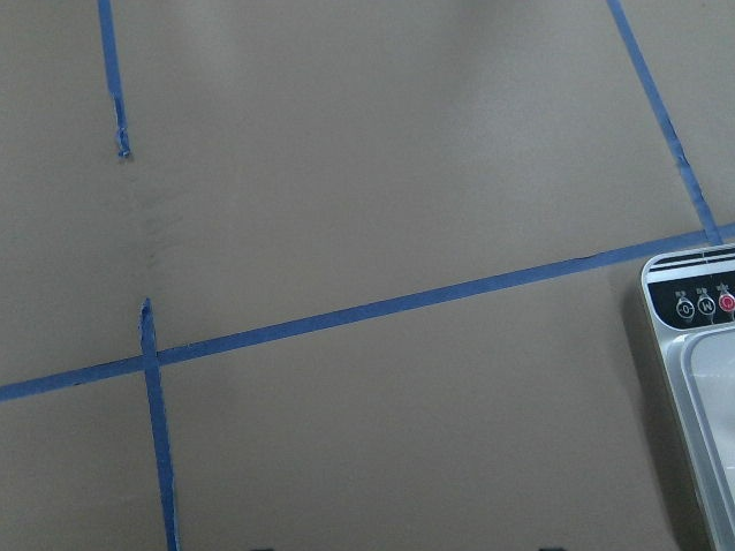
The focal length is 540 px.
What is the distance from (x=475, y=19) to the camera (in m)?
0.426

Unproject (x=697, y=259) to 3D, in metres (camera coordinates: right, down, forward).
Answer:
(0.221, -0.010, 0.358)

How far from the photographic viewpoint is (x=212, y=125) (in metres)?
0.398

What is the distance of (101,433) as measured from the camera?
34.0 centimetres

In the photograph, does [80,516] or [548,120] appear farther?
[548,120]

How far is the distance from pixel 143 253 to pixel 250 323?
0.091 metres

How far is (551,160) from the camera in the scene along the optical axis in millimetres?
396

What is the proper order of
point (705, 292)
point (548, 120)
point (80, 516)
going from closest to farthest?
point (80, 516), point (705, 292), point (548, 120)

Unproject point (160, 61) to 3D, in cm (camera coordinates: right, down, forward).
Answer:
(-15.8, -16.3, 41.0)

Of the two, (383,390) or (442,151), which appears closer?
(383,390)

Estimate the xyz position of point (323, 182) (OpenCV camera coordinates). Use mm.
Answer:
(-32, -67, 388)

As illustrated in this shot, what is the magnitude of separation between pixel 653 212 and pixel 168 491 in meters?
0.380

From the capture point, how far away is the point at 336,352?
1.172 feet

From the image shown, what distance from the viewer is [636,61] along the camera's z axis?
16.51 inches

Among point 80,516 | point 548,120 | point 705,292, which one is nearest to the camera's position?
point 80,516

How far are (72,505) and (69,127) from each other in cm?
26.2

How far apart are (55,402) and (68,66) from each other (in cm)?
25.1

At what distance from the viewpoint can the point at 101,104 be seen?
40.0 cm

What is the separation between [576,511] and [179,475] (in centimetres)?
25.0

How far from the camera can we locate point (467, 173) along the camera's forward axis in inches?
15.45

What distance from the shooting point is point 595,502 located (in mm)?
336

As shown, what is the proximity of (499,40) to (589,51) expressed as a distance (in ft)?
0.233
